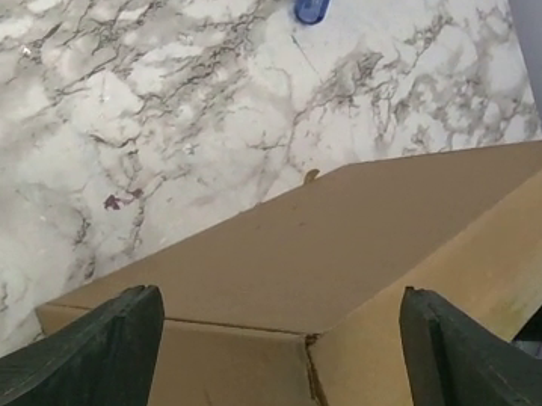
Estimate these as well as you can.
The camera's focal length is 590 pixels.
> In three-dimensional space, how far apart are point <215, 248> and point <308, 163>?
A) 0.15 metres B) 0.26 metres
A
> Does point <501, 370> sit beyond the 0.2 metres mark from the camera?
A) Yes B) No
B
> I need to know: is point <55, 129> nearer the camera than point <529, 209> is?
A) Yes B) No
B
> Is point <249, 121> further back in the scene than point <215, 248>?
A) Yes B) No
A
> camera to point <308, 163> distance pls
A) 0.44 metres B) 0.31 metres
A
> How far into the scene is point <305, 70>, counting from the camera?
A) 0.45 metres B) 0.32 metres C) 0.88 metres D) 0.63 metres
A
